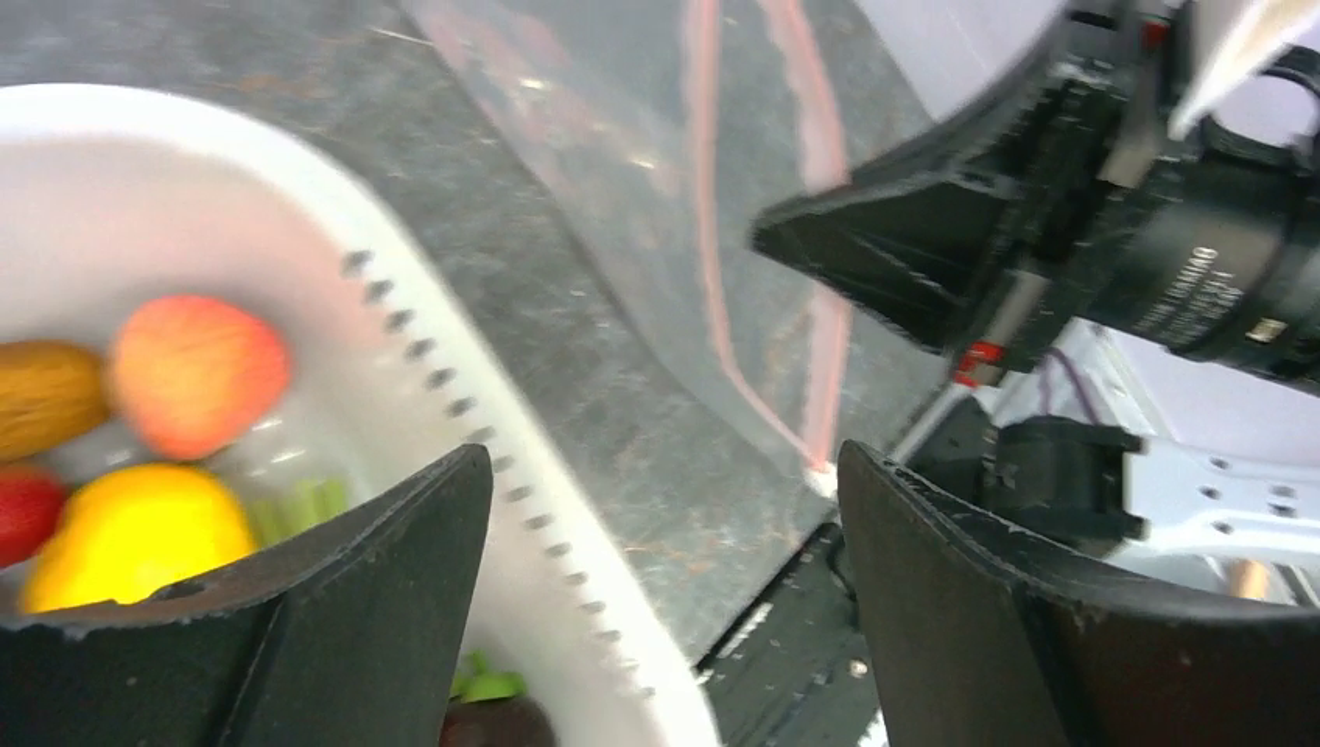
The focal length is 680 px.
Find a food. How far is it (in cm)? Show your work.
Location: (200, 357)
Opposite edges: (133, 429), (248, 315)
Span in pixels = sqrt((248 - 133)^2 + (429 - 315)^2) = 162 px
Real span: about 6.2 cm
Distance from the camera = focal length * real span / span in pixels = 680 * 6.2 / 162 = 26.0 cm
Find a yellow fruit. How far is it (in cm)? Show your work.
Location: (52, 396)
Opposite edges: (54, 341), (54, 445)
Span in pixels = 445 - 341 = 104 px
Real span: about 4.0 cm
Distance from the camera = focal length * real span / span in pixels = 680 * 4.0 / 104 = 26.2 cm
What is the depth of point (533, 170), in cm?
41.5
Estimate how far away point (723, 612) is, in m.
0.411
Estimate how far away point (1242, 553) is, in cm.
35.3
